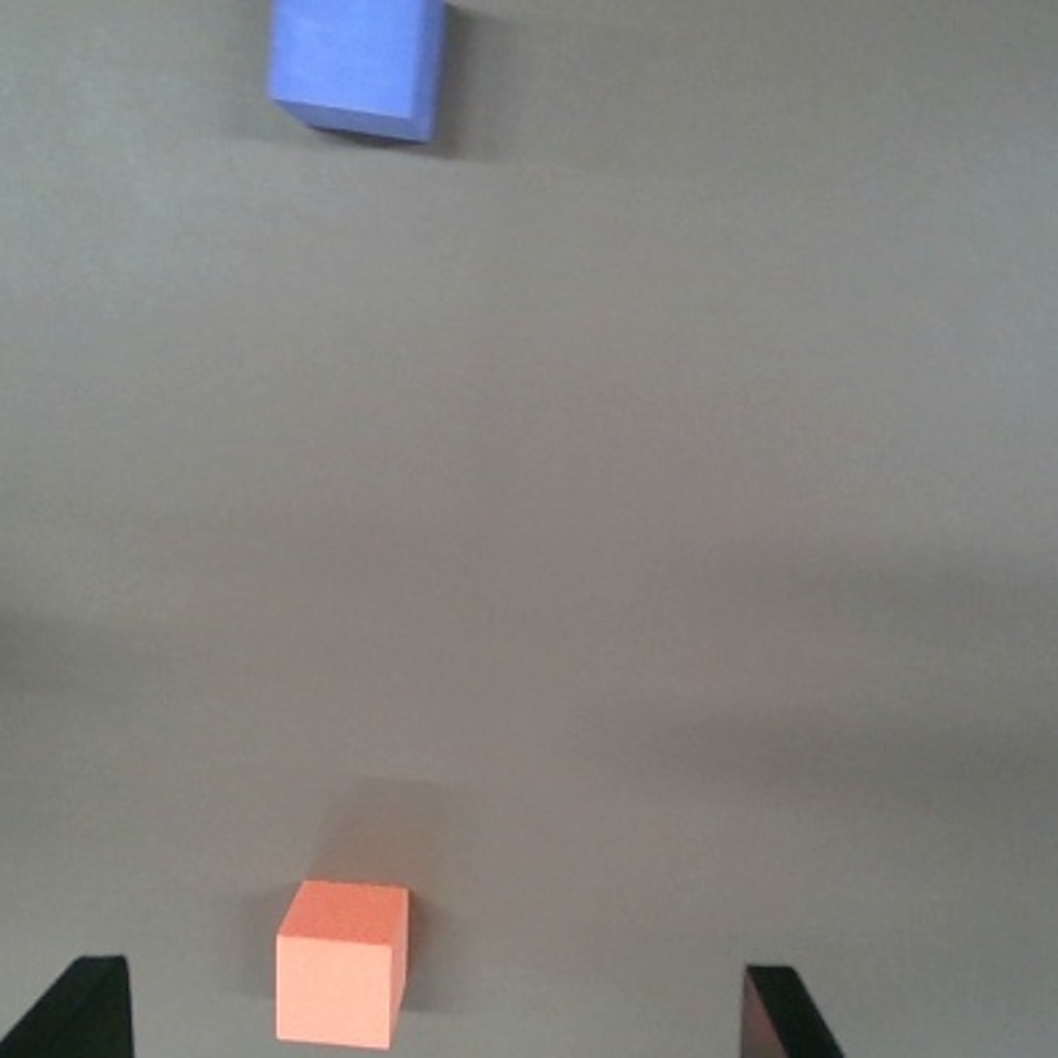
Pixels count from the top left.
If this photo were cropped to just its right half, would most of the purple block at x=361, y=38 survive the crop?
no

Would the right arm have the shorter reach to the purple block at x=361, y=38, if arms stood at the photo's left and right edges?
no

